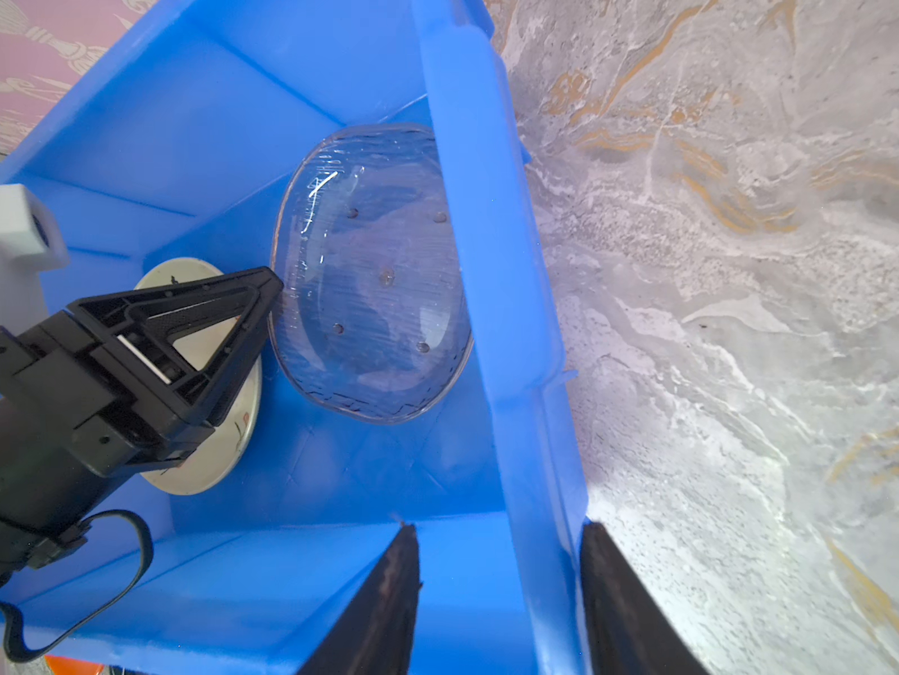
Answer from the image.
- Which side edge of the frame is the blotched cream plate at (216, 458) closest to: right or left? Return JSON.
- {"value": "left"}
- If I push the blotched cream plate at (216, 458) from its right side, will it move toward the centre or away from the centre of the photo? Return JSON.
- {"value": "away from the centre"}
